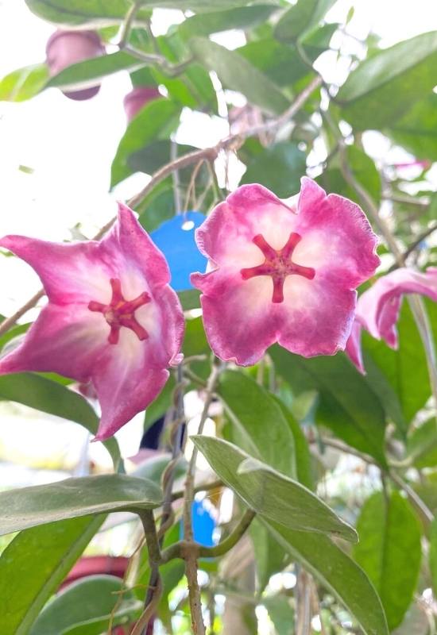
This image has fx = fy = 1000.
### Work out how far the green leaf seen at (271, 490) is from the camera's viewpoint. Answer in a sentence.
In camera coordinates, the green leaf seen at (271, 490) has a depth of 32.1 cm.

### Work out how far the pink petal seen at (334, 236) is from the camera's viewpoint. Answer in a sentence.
In camera coordinates, the pink petal seen at (334, 236) has a depth of 37.9 cm.

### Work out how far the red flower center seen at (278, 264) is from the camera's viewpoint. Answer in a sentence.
In camera coordinates, the red flower center seen at (278, 264) has a depth of 40.3 cm.

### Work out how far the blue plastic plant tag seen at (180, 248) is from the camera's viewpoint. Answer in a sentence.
In camera coordinates, the blue plastic plant tag seen at (180, 248) has a depth of 42.9 cm.

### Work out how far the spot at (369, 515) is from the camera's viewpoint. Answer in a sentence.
In camera coordinates, the spot at (369, 515) has a depth of 57.1 cm.

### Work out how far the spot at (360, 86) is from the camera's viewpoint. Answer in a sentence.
In camera coordinates, the spot at (360, 86) has a depth of 56.4 cm.

